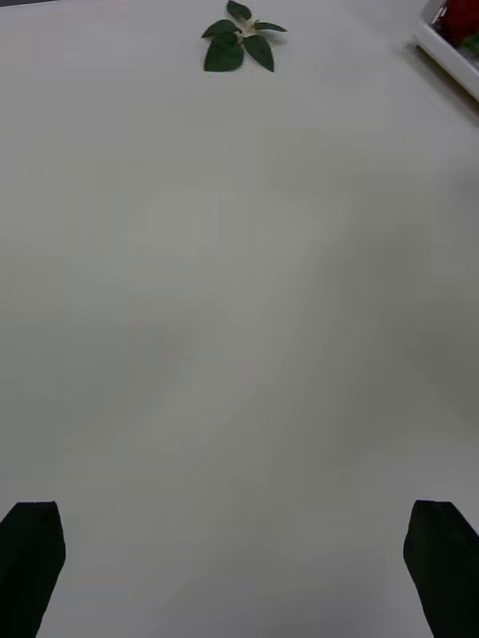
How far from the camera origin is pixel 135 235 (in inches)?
13.03

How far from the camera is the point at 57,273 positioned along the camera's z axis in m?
0.296

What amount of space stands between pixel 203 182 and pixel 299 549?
322 mm

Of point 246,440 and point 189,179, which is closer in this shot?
point 246,440

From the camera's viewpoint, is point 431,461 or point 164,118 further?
point 164,118

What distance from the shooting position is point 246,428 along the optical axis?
0.294 metres

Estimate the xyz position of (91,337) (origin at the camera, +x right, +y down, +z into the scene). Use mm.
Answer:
(-106, 13, 285)

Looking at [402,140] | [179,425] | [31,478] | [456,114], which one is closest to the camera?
[31,478]

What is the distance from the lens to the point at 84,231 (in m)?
0.318

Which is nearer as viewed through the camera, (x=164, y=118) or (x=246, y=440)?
(x=246, y=440)

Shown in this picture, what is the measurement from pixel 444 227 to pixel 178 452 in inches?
16.20

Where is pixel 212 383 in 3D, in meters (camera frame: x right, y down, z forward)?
(-0.019, 0.049, 0.300)

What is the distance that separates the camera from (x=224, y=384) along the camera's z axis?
11.90 inches

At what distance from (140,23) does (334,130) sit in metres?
0.259

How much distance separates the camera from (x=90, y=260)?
1.014ft

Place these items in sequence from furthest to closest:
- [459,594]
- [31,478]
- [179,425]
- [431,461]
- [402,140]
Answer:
[402,140] > [431,461] > [179,425] > [31,478] > [459,594]

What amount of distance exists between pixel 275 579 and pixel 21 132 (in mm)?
407

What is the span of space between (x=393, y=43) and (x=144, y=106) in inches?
19.14

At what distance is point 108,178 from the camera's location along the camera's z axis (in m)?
0.346

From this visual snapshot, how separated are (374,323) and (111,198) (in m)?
0.267

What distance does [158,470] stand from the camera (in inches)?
10.35

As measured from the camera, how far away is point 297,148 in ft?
1.463

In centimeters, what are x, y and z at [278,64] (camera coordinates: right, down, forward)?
(5.4, -33.2, 50.3)
